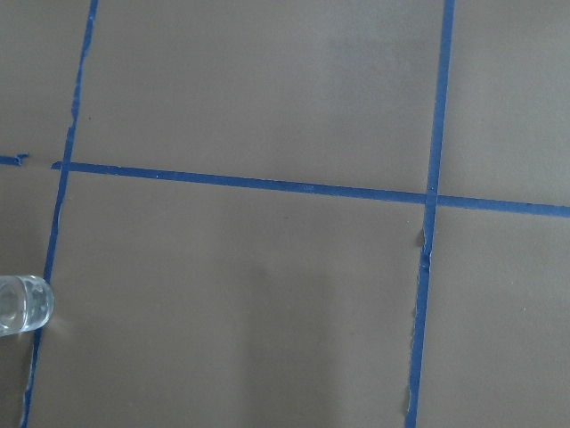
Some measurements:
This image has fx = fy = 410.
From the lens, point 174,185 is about 44.8 cm away.
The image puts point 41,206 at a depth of 47.1 cm.
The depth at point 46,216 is 46.9 cm.
